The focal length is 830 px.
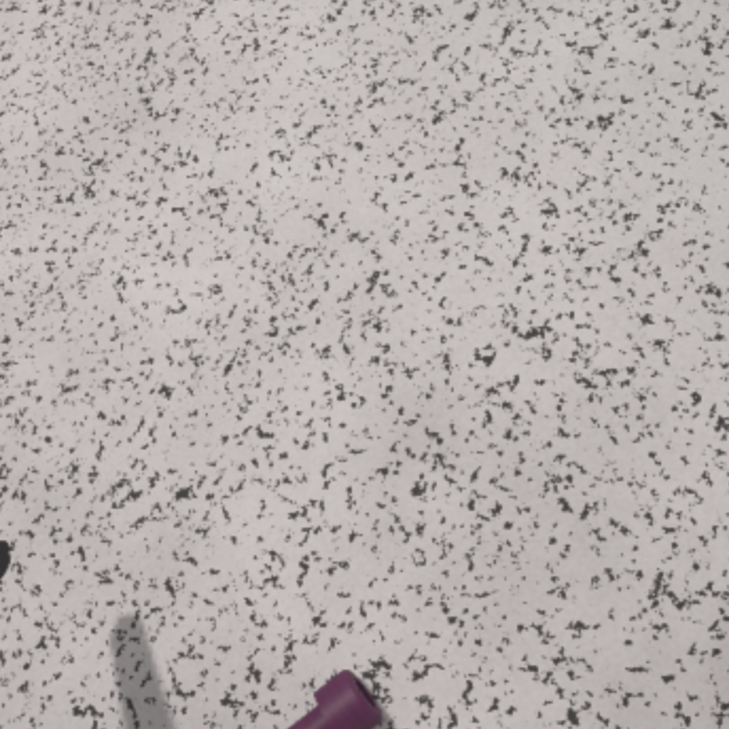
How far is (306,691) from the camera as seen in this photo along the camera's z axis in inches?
4.90

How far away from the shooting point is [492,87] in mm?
162

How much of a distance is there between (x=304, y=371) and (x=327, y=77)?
0.208 ft

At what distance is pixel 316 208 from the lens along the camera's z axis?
0.524 ft

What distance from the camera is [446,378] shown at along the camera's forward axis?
140mm

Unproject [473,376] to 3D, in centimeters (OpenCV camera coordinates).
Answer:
(1.8, 0.2, 13.9)

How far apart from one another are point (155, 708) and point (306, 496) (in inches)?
1.62

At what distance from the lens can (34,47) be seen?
0.19m

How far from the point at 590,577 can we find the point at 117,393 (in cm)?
8.9

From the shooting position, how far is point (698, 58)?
0.15 metres

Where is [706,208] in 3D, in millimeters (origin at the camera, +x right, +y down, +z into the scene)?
(58, -26, 142)

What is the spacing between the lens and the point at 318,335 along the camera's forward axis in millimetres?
149

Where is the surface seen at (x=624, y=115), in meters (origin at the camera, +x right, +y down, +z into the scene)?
(0.046, -0.044, 0.153)

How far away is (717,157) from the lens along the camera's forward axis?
0.15m

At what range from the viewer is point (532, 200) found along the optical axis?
5.91 inches
